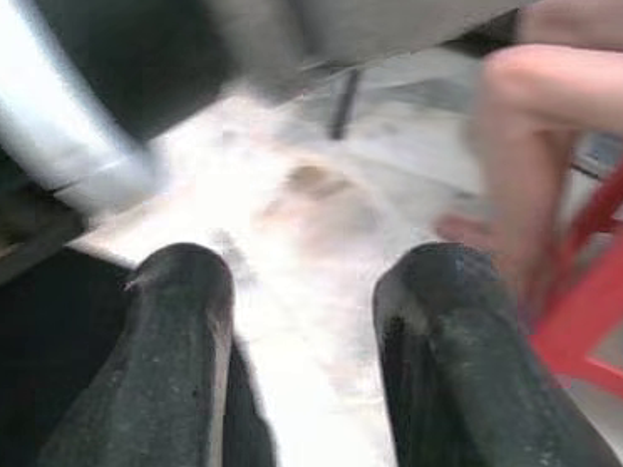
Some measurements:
Input: If I'm looking through this camera, how far away is the point at x=518, y=82? I need it in centimeters. Roughly is fine. Format: JSON
Output: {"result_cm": 88}
Input: Depth reading at the point at x=456, y=367? I need it in centimeters. Roughly is fine. Format: JSON
Output: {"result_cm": 7}
Input: Which object lies further away from the lens, the point at x=471, y=302 or the point at x=551, y=313? Format: JSON
Output: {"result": "point at x=551, y=313"}
Input: camera to the point at x=473, y=255 distance pls
I need it in centimeters. Roughly is fine. Format: JSON
Output: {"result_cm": 10}
Input: the depth at the point at x=566, y=300? I need it in centimeters. Roughly is fine. Format: JSON
Output: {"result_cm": 91}
Input: Guess how far the point at x=504, y=141 is from the lens. I need it in centimeters. Roughly is fine. Format: JSON
Output: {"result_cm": 91}
Input: I'd like to know the distance between the point at x=456, y=367 and the point at x=518, y=82. I need it in centimeters. Roughly is fine. Format: JSON
Output: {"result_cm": 87}
